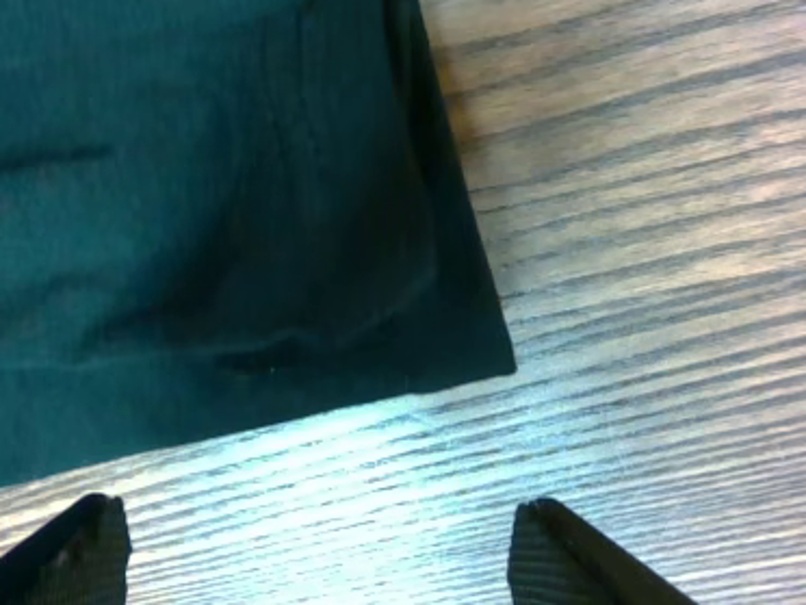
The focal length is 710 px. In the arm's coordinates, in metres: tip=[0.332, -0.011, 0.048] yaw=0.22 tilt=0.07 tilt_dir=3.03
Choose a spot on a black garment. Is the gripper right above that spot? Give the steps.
Black garment: at (55, 228)
Going straight down, the gripper lands at: (334, 342)
Gap right in the image ~ -0.056 m
Gap up in the image ~ 0.023 m
Image right, in the arm's axes = (cos(yaw), sin(yaw)) = (cos(0.22), sin(0.22)) = (0.976, 0.218)
Image up, in the arm's axes = (-sin(yaw), cos(yaw)) = (-0.218, 0.976)
Move = gap right * image right + gap up * image up = -0.056 * (0.976, 0.218) + 0.023 * (-0.218, 0.976) = (-0.060, 0.010) m
New position = tip + move = (0.332, -0.011) + (-0.060, 0.010) = (0.272, -0.001) m
Length of the move = sqrt((-0.060)**2 + 0.010**2) = 0.061 m
Lined up (within 0.02 m)? 0.061 >= 0.02, so no
